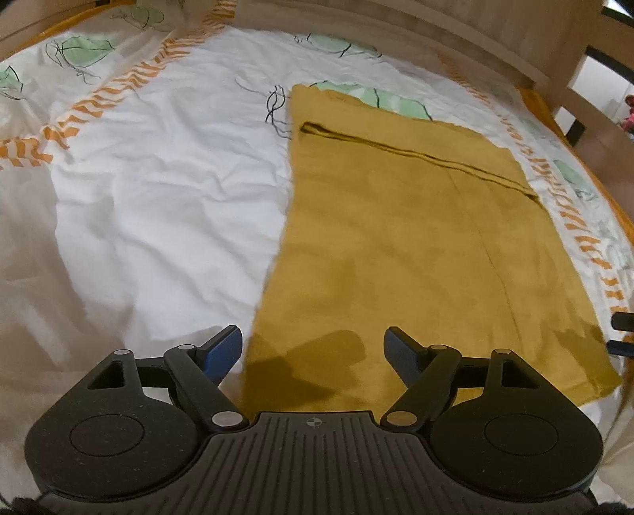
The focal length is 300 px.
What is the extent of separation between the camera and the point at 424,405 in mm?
65

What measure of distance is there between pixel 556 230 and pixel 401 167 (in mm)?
249

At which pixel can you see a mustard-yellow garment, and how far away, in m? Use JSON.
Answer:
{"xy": [404, 237], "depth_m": 0.226}

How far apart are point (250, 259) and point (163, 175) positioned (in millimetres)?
117

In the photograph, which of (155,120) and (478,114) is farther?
(478,114)

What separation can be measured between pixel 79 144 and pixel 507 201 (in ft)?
1.664

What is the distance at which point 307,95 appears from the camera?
0.359 meters

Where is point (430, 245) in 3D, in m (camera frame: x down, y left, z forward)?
(-0.016, -0.096, 0.228)

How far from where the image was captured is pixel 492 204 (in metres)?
0.298

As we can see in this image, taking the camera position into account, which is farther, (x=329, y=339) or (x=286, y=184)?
(x=286, y=184)

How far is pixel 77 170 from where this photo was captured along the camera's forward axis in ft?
0.650

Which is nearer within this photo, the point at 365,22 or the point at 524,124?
the point at 524,124

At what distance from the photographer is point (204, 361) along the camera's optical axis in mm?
97

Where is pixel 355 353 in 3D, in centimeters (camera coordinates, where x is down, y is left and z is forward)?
(4.8, -2.3, 15.6)

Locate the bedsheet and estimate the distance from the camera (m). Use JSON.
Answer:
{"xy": [158, 178], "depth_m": 0.215}

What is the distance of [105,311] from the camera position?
0.137m

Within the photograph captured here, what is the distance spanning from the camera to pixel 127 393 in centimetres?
6.2

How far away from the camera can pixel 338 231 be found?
21.2 cm

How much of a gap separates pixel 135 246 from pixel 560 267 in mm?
419
